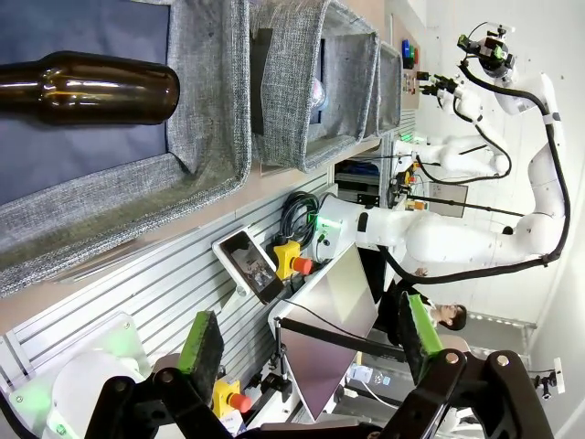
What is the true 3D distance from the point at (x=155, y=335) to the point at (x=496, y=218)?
roughly 341.7 centimeters
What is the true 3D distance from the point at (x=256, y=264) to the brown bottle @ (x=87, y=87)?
roughly 50.6 centimeters
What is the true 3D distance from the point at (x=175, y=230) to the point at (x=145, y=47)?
roughly 19.1 centimeters
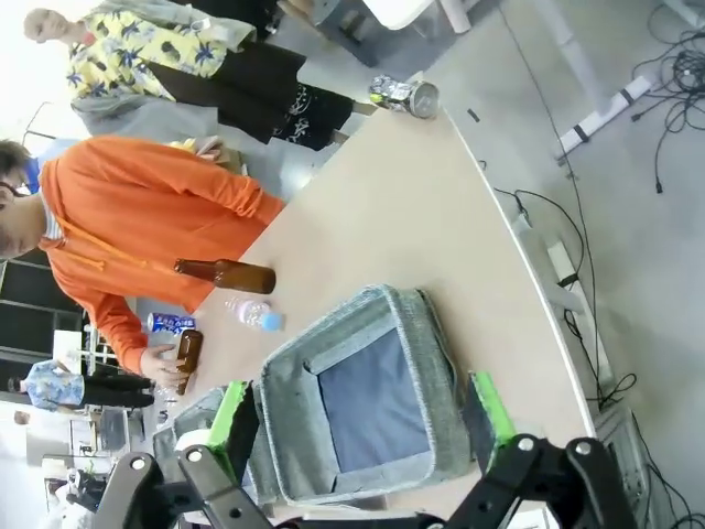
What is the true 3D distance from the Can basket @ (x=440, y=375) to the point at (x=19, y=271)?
roughly 616.9 centimeters
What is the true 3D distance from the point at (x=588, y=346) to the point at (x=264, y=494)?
roughly 98.0 centimeters
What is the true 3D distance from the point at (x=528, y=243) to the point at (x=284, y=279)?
roughly 90.5 centimeters
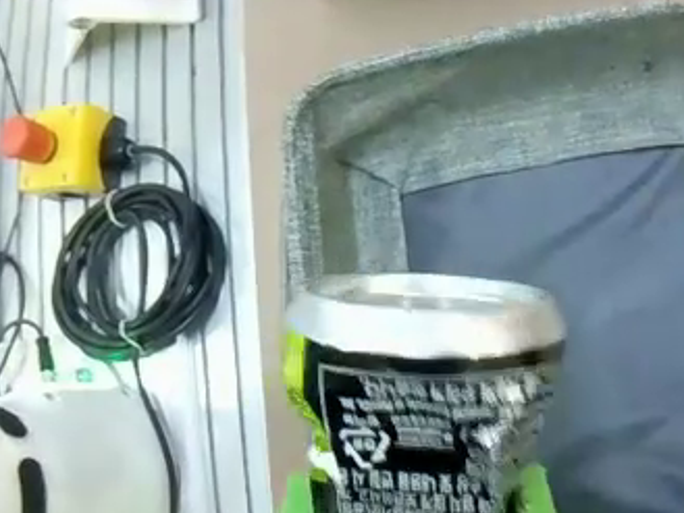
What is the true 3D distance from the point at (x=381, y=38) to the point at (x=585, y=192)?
roughly 15.2 centimeters
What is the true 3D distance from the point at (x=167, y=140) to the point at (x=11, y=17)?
roughly 28.2 centimeters
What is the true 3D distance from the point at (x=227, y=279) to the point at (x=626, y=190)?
roughly 34.3 centimeters
